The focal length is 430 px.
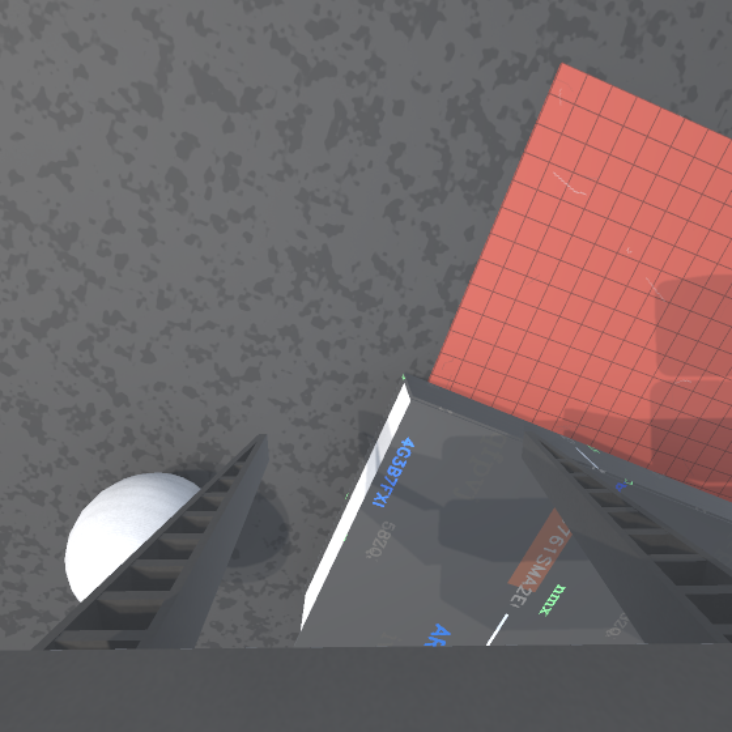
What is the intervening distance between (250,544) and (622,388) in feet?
0.635

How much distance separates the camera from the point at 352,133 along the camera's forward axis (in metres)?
0.163

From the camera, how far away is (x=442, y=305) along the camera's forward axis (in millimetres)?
183

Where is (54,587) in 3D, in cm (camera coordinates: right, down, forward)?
(-16.0, 11.4, 22.0)

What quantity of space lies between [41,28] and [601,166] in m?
0.212

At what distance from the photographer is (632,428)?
0.660 feet

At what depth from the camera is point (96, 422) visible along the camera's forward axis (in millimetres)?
194

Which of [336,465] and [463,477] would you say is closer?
[463,477]

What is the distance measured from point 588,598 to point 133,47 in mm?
286

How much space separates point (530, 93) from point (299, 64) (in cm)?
8.6

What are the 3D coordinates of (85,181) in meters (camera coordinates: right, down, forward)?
(-0.109, -0.072, 0.166)

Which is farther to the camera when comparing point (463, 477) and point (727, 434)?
point (727, 434)

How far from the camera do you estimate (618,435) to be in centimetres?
20.2

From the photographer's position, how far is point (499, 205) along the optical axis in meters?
0.172

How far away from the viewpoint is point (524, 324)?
186mm

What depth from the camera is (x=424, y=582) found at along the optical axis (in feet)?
0.607

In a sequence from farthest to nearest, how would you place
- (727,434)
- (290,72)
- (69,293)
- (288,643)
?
1. (288,643)
2. (727,434)
3. (69,293)
4. (290,72)

